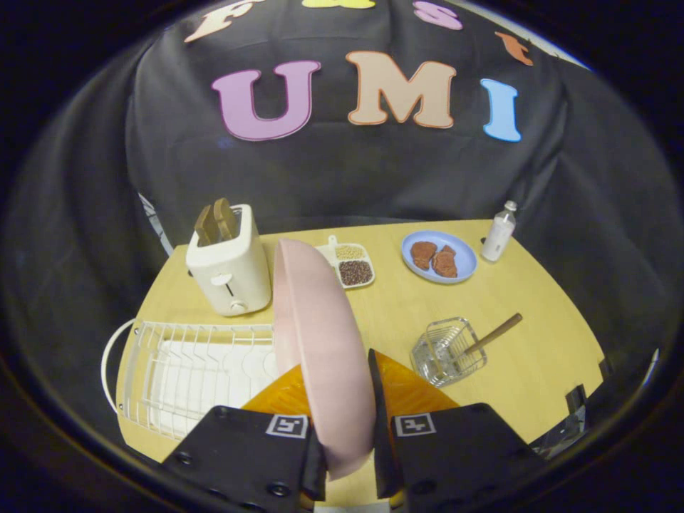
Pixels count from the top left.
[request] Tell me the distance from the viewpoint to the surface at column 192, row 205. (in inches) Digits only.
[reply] 28
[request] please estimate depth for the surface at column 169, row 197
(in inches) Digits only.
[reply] 26
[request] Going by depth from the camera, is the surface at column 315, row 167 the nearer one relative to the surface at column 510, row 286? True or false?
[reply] false
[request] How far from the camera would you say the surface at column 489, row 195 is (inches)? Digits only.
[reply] 30
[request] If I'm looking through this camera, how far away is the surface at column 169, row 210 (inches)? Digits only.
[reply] 28
